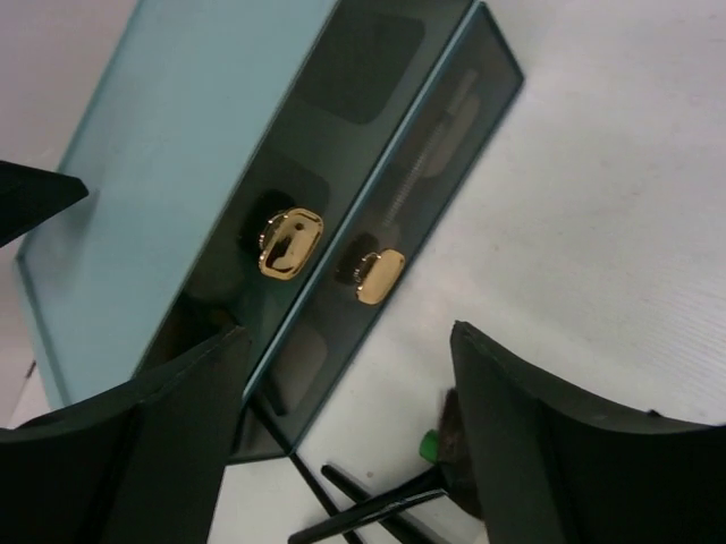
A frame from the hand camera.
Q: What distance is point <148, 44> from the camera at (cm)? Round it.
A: about 32 centimetres
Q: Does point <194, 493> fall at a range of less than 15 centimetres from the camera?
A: yes
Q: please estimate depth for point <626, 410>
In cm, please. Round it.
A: about 8 centimetres
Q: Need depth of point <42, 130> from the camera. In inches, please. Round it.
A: about 23 inches
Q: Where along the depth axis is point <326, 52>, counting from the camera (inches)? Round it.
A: about 8 inches
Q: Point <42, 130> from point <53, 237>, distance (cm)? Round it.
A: about 36 centimetres
